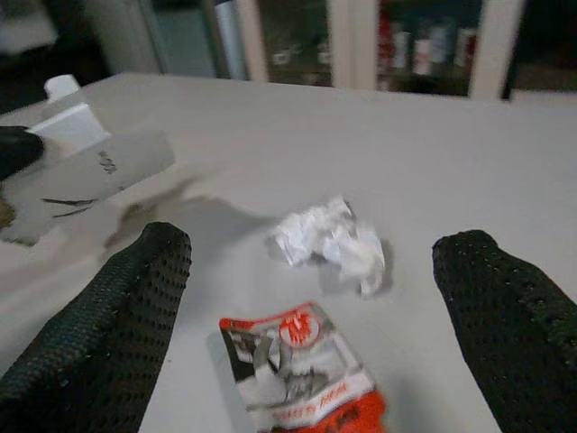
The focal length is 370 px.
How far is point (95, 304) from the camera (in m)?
0.063
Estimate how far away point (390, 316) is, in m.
0.215
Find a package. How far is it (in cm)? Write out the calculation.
Pixel: (303, 382)
Edges: (238, 387), (362, 364)
Size in the image = sqrt((362 - 238)**2 + (387 - 364)**2) = 126 px
Physical size ~ 6.5 cm
Distance = focal length * physical size / size in the image = 370 * 6.5 / 126 = 19.1 cm
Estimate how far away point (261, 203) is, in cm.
33.1
